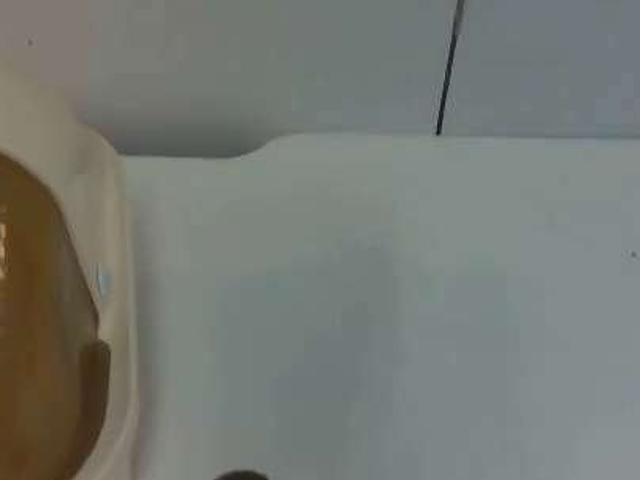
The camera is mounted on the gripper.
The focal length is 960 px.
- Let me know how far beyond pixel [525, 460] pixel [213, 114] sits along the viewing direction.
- ~164mm
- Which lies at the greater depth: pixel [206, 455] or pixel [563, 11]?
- Pixel [563, 11]
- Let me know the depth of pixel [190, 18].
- ~659mm
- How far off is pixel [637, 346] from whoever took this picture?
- ~620mm
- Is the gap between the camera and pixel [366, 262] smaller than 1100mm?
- Yes
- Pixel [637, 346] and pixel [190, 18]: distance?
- ~365mm
